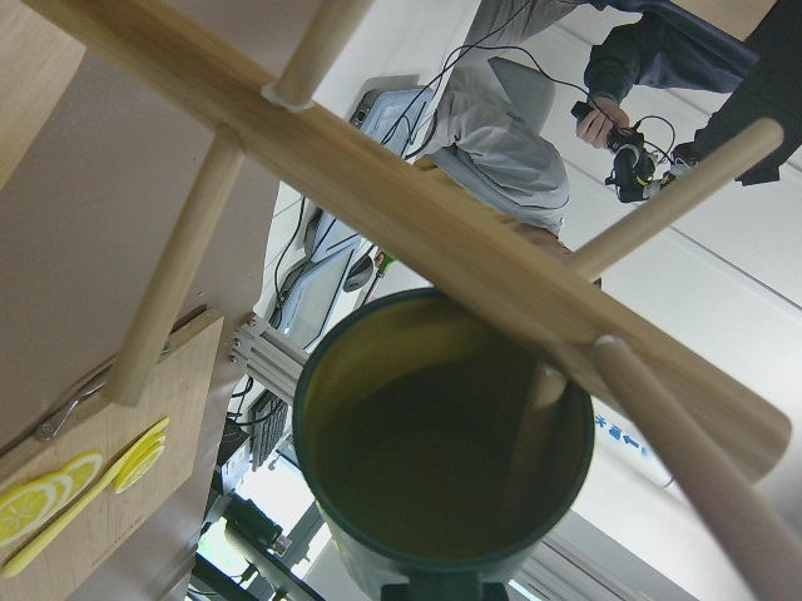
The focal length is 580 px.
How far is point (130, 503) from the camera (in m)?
0.632
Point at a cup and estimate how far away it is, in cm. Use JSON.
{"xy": [410, 397], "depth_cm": 21.5}
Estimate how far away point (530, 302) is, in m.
0.158
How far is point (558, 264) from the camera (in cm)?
16.2
